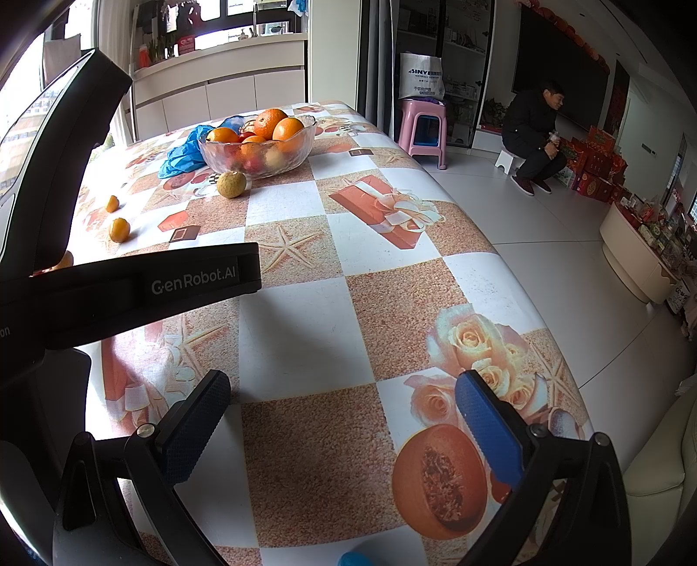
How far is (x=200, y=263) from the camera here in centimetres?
8.7

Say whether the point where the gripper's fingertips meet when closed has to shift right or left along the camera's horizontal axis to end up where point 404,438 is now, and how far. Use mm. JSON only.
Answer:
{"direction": "right", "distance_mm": 25}

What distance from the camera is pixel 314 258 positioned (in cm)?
17.3

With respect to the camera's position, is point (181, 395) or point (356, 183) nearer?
point (181, 395)

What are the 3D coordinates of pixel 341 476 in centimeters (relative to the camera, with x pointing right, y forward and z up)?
(-0.1, 9.2, -7.3)

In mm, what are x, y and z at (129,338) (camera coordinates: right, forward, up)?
(-133, 126, -26)

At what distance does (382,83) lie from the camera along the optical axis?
3.784 ft

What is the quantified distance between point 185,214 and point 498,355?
0.876ft

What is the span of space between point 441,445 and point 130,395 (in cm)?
16.0

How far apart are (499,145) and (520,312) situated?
2456 mm

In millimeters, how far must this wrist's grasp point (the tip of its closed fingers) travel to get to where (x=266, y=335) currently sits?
45

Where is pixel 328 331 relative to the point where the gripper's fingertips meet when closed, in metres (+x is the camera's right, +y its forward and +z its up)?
(-0.009, 0.009, 0.019)

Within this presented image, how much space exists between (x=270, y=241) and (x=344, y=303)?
7.6 centimetres

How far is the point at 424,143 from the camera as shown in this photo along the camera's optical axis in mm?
1509

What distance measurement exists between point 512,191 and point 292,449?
2017 millimetres

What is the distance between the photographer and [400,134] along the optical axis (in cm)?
145.4

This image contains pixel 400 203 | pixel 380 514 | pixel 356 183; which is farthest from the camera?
pixel 356 183

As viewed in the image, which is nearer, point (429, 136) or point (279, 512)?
point (279, 512)

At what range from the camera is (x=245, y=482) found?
87 mm

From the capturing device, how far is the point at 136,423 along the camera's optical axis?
95 millimetres

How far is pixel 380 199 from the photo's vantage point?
21.7 centimetres

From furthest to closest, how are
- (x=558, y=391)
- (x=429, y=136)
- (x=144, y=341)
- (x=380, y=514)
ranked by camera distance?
(x=429, y=136) > (x=144, y=341) > (x=558, y=391) > (x=380, y=514)

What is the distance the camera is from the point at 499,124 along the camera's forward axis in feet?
5.743

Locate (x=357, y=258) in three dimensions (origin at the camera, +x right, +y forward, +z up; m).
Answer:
(0.009, 0.173, 0.025)

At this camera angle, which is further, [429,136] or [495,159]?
[495,159]

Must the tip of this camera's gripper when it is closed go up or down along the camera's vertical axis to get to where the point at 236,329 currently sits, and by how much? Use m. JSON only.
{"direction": "up", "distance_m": 0.019}

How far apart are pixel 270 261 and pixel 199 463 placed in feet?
0.418
